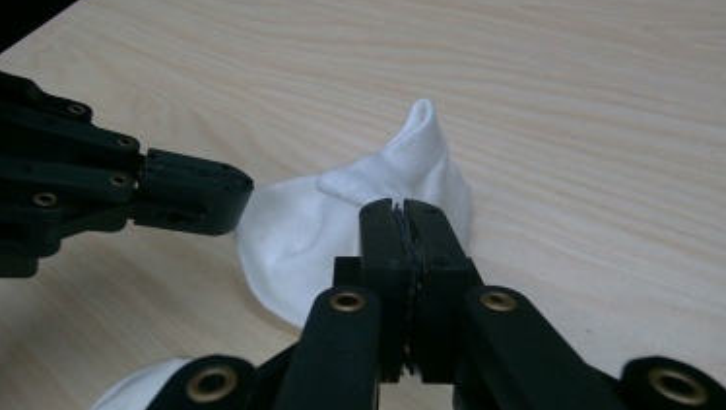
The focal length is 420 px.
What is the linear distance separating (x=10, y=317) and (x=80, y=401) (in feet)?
0.23

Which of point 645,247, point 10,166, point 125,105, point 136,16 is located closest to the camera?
point 10,166

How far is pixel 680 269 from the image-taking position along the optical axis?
16.9cm

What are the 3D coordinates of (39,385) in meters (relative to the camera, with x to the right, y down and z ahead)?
(-0.145, 0.081, 0.186)

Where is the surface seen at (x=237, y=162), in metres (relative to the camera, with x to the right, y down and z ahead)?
(-0.072, -0.025, 0.242)

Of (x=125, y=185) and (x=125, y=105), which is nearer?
(x=125, y=185)

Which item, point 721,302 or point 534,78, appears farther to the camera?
point 534,78

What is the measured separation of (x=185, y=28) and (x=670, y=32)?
0.33 metres

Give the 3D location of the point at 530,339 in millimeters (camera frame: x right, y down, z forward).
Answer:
(24, 19, 61)

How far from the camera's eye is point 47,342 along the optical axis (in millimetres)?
197

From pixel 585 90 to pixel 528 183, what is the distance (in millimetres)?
71

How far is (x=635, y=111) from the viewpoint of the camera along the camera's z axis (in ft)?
0.71

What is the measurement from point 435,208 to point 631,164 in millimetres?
151

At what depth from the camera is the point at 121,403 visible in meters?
0.17

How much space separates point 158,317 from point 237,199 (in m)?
0.08

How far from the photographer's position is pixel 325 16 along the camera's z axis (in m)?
0.31

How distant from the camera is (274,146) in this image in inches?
9.60

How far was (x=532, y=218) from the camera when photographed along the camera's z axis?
0.630ft

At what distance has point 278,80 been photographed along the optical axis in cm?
27.6

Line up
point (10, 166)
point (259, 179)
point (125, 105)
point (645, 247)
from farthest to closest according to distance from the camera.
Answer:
point (125, 105) > point (259, 179) > point (645, 247) > point (10, 166)

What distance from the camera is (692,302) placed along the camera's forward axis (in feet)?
0.53

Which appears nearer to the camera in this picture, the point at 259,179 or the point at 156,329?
the point at 156,329

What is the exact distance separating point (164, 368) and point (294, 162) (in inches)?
4.67
